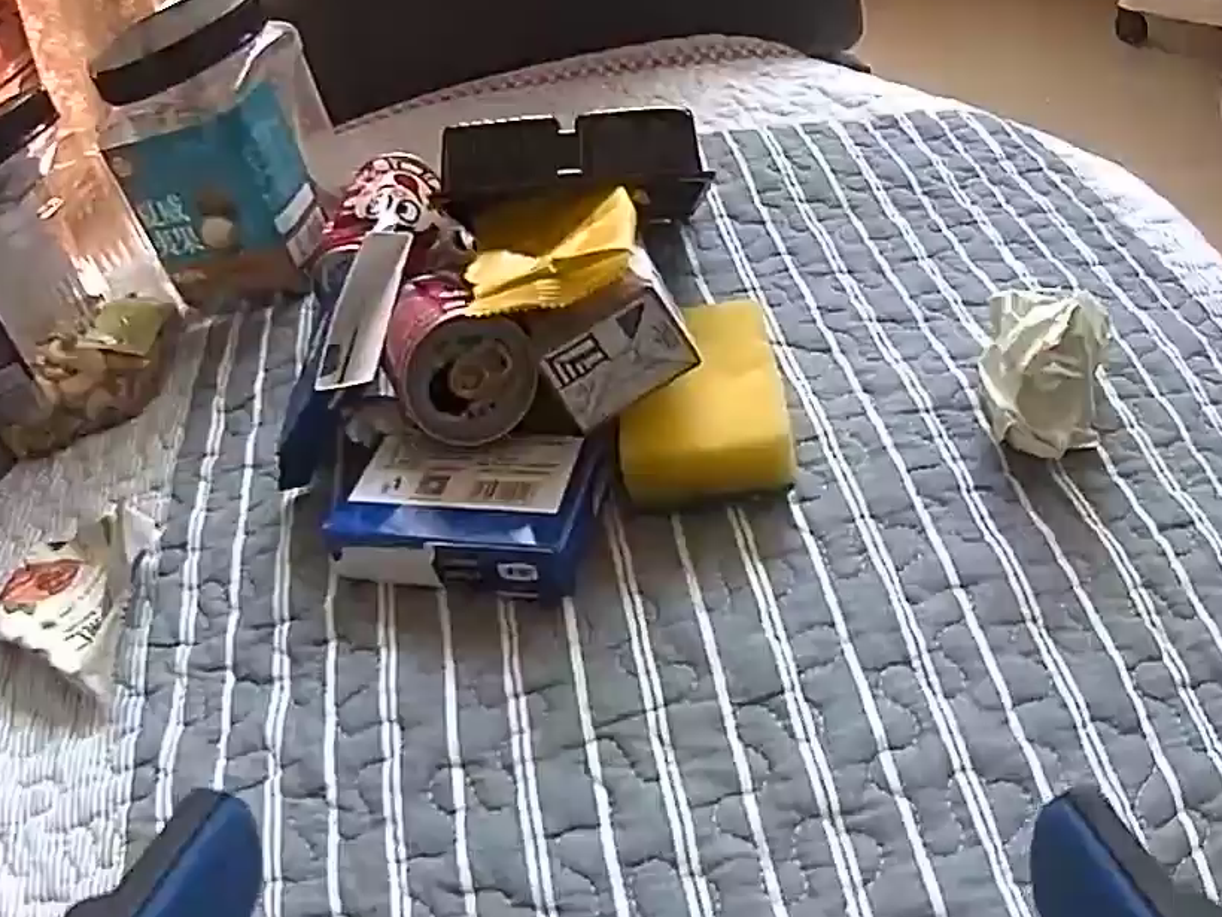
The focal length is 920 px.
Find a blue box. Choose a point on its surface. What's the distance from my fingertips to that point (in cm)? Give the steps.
Where the fingertips would meet: pixel (637, 781), depth: about 13.1 cm
Blue box: pixel (501, 516), depth: about 30.4 cm
Forward = object depth - fingertip depth = 30.4 - 13.1 = 17.3 cm
Right of the fingertips: about -4.6 cm
Down from the fingertips: about -4.3 cm
Total distance = sqrt(forward^2 + right^2 + down^2) = sqrt(17.3^2 + (-4.6)^2 + (-4.3)^2) = 18.4 cm
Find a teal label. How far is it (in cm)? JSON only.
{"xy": [219, 187], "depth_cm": 38.1}
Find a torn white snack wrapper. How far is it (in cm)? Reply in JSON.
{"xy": [1048, 342], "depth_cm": 27.7}
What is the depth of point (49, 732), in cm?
29.7
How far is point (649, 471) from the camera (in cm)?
31.4
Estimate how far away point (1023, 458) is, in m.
0.33
